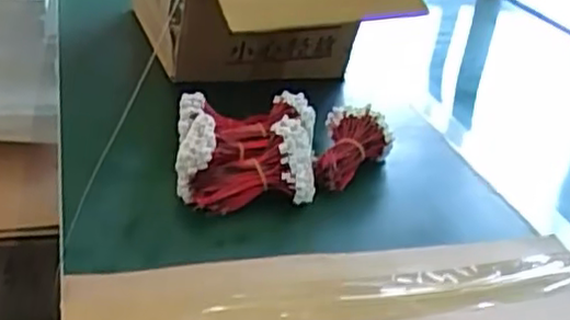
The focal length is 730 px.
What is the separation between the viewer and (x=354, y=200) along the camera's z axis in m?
0.68

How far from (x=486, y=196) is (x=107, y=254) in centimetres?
37.1

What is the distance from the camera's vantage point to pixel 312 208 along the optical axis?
0.65 meters

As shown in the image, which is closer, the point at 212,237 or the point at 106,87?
the point at 212,237

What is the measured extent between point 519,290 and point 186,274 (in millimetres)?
251

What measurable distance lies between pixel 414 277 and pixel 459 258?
0.161 ft

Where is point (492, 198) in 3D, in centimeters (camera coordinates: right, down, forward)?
(20.3, 3.8, 71.6)

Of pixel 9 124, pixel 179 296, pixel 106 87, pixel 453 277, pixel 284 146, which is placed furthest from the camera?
pixel 9 124

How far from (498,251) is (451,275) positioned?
0.200 feet

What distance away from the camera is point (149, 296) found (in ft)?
1.67

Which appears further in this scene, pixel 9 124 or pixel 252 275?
pixel 9 124

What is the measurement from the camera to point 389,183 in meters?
0.71

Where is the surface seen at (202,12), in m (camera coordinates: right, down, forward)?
(-0.087, -0.154, 0.768)

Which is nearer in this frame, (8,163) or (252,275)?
(252,275)

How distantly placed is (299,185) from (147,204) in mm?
131

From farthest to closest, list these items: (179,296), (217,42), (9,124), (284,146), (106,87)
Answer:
(9,124) > (106,87) > (217,42) > (284,146) > (179,296)

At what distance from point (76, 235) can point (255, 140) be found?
183 mm

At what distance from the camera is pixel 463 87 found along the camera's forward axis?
1.75 metres

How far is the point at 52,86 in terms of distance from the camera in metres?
1.16

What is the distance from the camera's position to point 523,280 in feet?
1.86

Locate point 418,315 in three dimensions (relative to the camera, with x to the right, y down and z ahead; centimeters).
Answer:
(9.5, 11.0, 52.1)

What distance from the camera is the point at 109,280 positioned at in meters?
0.52

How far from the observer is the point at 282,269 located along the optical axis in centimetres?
55.8
